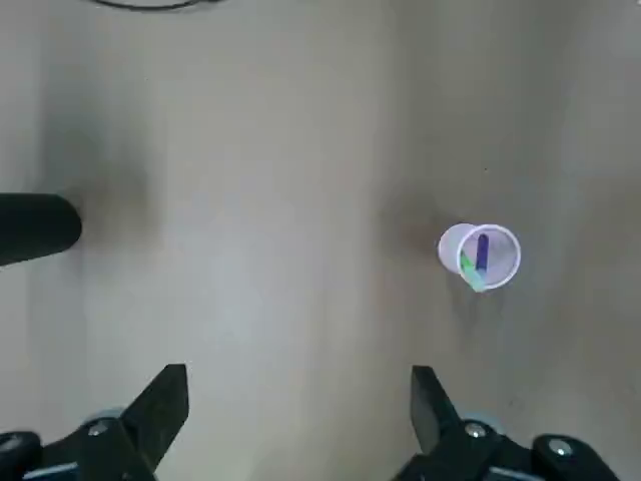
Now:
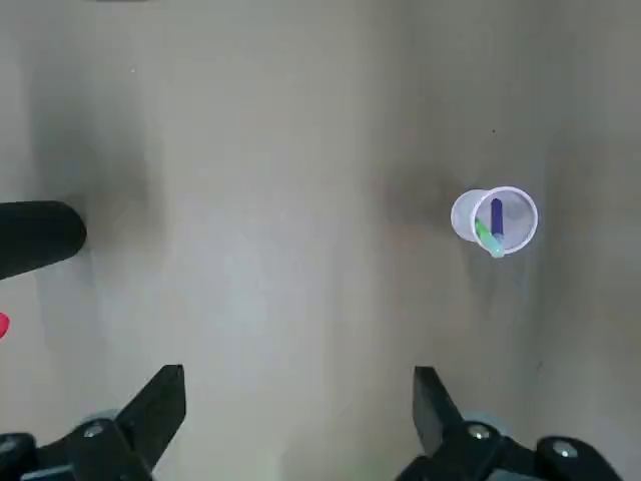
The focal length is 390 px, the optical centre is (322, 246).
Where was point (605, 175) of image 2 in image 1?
[588, 222]
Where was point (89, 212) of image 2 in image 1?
[86, 208]
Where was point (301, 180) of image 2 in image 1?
[298, 198]
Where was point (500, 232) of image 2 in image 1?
[483, 268]
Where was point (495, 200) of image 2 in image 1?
[482, 236]
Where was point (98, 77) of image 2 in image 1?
[111, 79]
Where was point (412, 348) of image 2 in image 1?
[390, 371]
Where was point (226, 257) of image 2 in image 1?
[217, 265]
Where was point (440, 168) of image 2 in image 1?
[432, 200]
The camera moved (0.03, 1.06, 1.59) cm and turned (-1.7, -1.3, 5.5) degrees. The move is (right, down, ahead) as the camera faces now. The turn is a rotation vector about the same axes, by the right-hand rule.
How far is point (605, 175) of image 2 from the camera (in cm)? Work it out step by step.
In image 1: (588, 222)
Lens distortion: small
With the camera's turn undone = (588, 222) rotated by (1.7, 1.3, -5.5) degrees = (598, 184)
Parallax in y = 184 - 175 = 9 px, too small to triangulate
Depth by eye ~ 60.3 cm
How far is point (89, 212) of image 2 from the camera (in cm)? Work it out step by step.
In image 1: (86, 208)
Lens distortion: small
With the camera's turn undone = (86, 208) rotated by (1.7, 1.3, -5.5) degrees = (94, 219)
Parallax in y = 219 - 212 = 7 px, too small to triangulate
Depth by eye ~ 60.8 cm
